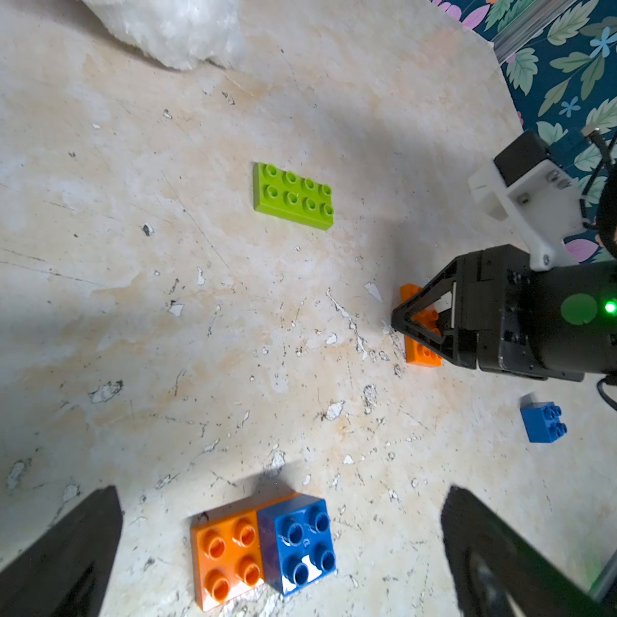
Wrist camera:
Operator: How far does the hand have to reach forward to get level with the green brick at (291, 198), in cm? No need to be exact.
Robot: 19
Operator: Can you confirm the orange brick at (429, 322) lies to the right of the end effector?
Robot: Yes
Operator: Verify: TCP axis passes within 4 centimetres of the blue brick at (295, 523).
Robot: No
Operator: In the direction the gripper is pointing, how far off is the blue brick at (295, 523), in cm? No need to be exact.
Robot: 4
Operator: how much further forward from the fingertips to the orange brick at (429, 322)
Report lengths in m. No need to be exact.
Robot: 0.17
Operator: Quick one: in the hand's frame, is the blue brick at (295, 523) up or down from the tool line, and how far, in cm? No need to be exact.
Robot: 7 down
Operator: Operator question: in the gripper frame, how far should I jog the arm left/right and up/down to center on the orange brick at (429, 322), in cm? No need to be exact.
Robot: 11 to the right, 4 down
